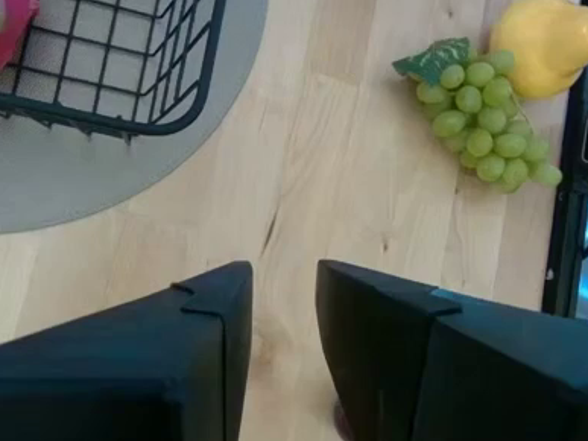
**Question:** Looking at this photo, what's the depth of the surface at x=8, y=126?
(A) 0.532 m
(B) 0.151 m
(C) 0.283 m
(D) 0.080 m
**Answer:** (C) 0.283 m

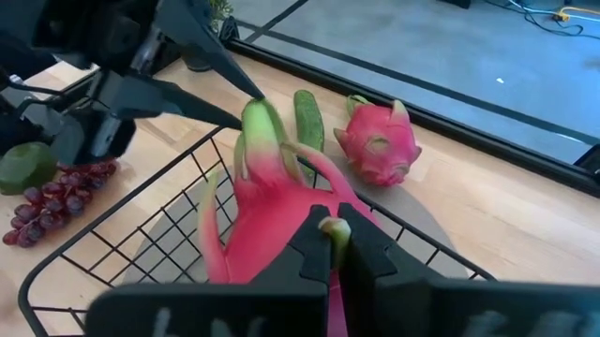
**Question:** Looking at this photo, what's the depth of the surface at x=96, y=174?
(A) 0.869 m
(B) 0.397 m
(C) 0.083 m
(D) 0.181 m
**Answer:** (B) 0.397 m

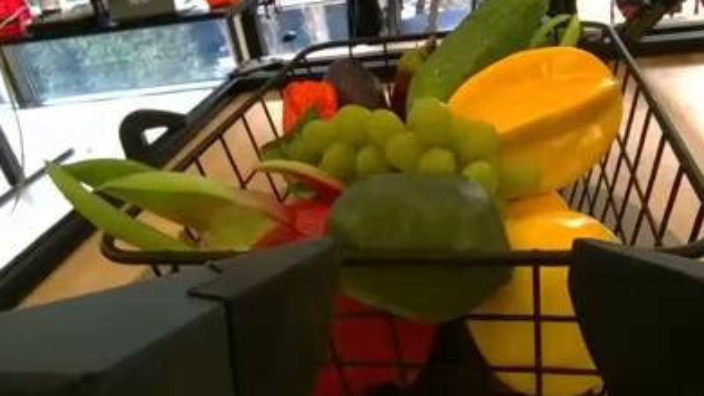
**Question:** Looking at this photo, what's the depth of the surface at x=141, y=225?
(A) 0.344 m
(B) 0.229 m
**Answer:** (B) 0.229 m

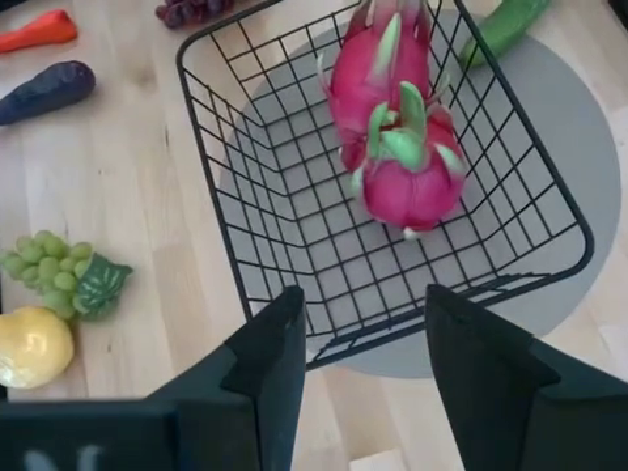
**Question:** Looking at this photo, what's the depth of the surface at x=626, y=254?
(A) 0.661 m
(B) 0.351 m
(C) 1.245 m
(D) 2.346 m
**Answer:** (B) 0.351 m

